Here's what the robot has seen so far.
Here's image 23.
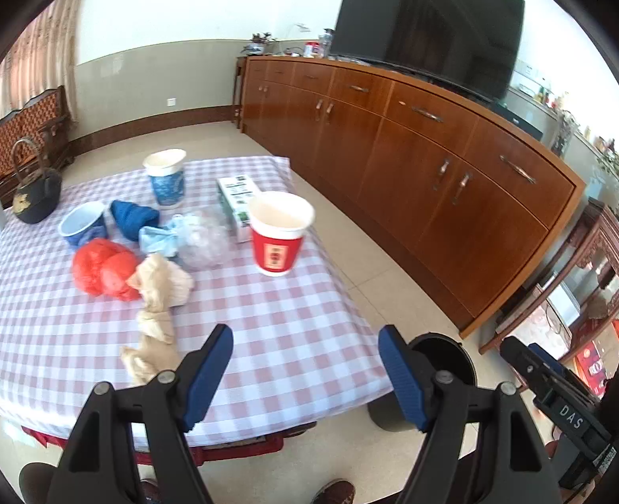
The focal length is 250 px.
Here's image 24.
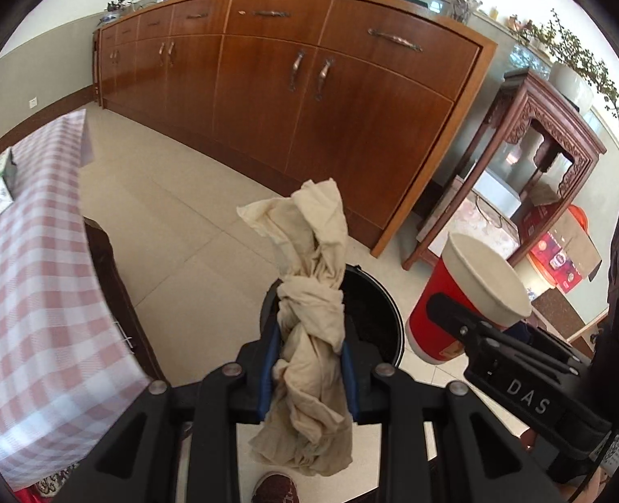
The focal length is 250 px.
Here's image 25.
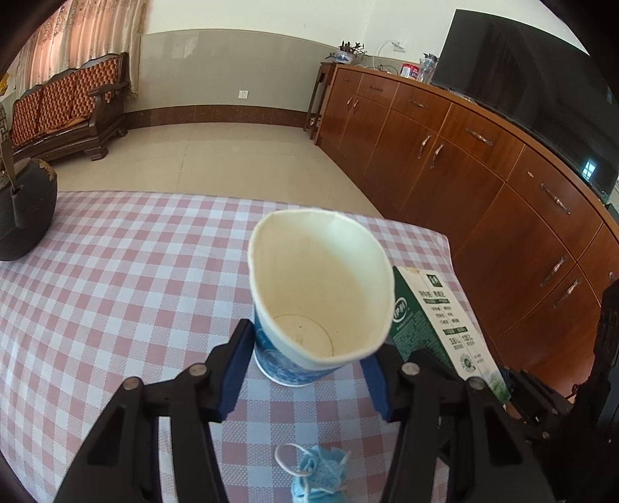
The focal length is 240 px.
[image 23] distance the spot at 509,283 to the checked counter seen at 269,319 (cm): 81.2
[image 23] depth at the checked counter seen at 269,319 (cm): 24.2
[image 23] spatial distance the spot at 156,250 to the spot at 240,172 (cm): 27.2
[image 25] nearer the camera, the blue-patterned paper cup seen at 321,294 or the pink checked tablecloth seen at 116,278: blue-patterned paper cup
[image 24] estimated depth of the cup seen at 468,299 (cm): 11.0
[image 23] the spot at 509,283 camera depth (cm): 61.2
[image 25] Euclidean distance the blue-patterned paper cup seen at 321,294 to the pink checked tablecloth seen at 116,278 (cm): 17.4
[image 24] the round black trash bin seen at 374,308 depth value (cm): 44.9
